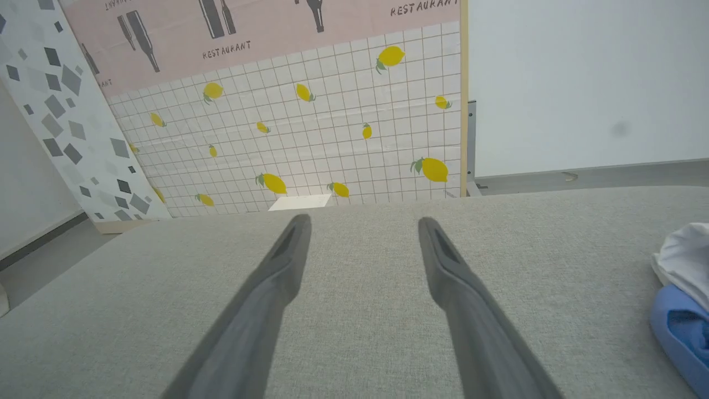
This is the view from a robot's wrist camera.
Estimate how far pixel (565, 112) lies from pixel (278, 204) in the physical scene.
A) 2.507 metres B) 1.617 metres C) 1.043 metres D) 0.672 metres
C) 1.043 metres
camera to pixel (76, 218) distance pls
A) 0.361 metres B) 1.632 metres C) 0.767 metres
B) 1.632 metres
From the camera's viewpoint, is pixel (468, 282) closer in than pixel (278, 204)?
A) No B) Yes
B) Yes
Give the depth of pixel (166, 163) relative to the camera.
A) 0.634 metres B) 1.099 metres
B) 1.099 metres
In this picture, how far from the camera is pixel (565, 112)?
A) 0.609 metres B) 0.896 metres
B) 0.896 metres
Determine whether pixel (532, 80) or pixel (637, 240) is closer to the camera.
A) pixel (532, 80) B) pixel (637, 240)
B) pixel (637, 240)
